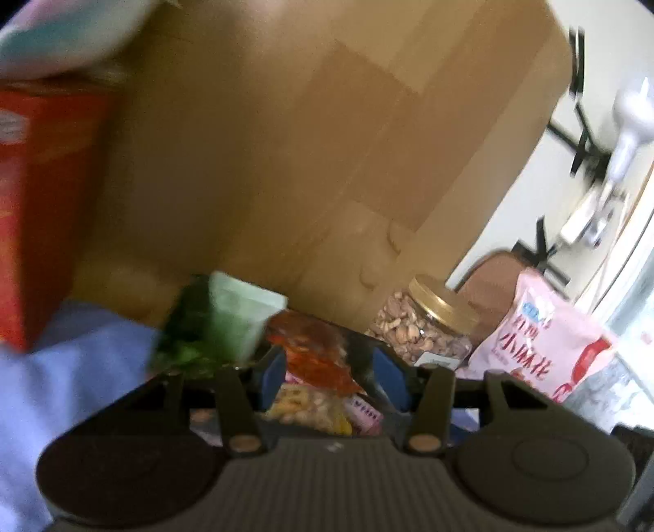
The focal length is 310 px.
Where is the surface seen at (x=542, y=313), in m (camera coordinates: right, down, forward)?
(0.292, 0.045, 0.355)

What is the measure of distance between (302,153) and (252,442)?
242 millimetres

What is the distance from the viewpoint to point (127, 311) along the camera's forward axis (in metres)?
0.27

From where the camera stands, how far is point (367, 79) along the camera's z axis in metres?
0.22

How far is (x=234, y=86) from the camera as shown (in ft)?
0.67

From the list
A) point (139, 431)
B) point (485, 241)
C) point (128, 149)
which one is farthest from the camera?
point (485, 241)

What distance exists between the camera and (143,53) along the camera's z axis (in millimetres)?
163

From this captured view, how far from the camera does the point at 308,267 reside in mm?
323

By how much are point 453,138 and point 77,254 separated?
1.282 ft

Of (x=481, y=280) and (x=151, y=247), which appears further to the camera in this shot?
(x=481, y=280)

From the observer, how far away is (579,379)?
34.7 cm

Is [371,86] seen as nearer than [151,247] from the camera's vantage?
Yes

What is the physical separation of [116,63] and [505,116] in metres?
0.39

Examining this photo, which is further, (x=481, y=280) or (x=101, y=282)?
(x=481, y=280)

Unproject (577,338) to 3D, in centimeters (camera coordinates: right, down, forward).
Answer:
(36.2, 8.5, 34.1)

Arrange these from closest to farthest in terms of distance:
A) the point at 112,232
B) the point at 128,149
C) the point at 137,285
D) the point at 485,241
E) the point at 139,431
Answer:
the point at 139,431, the point at 128,149, the point at 112,232, the point at 137,285, the point at 485,241

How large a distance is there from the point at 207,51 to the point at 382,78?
151mm

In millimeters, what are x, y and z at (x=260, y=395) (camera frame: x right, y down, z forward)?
(-24, 38, 94)

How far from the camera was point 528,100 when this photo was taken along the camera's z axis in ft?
0.82

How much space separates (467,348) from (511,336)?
125mm

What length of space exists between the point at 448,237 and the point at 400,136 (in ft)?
0.45

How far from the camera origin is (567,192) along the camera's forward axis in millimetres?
347

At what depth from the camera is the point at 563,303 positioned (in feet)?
1.17
